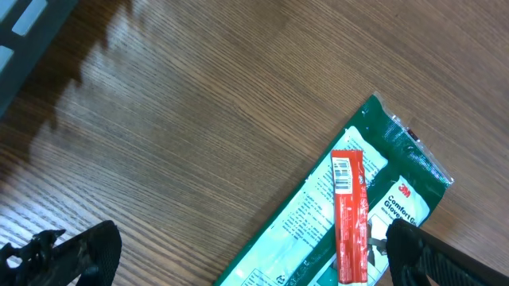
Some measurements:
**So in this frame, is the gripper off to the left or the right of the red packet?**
left

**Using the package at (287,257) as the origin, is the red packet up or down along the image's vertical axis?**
up

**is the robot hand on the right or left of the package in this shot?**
left

